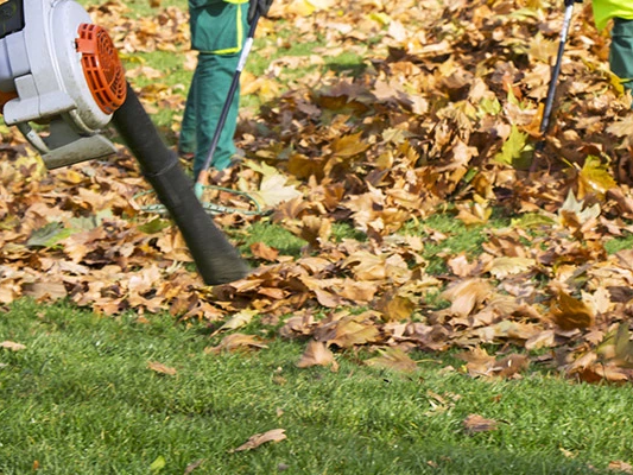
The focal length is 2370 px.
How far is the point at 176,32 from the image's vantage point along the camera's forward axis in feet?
74.8

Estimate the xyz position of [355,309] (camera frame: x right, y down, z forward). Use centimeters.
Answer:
(16, 30, 991)

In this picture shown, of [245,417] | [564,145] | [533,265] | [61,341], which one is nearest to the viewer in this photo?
[245,417]

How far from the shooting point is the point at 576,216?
1179 cm

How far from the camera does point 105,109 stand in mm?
5694

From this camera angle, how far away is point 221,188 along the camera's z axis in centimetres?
1292

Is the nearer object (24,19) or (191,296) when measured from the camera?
(24,19)

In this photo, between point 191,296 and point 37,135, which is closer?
point 37,135

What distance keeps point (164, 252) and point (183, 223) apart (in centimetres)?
524

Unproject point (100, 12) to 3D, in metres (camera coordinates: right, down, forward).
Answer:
(-2.22, -2.32, 24.34)

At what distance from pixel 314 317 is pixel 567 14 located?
4799 mm

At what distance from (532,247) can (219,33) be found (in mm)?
2878

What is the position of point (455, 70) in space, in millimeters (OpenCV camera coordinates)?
(923, -1108, 15729)

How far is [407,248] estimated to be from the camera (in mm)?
11380

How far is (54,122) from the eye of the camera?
18.8 feet

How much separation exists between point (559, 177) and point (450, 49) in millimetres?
4043

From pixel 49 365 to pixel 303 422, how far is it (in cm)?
148

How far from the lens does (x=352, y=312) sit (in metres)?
9.84

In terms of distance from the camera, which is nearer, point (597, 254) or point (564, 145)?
point (597, 254)

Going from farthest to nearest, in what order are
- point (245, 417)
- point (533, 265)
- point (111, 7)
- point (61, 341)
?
point (111, 7)
point (533, 265)
point (61, 341)
point (245, 417)

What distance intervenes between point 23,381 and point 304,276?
10.3 feet

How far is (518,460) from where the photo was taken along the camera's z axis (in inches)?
244

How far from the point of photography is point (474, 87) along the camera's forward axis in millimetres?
14683
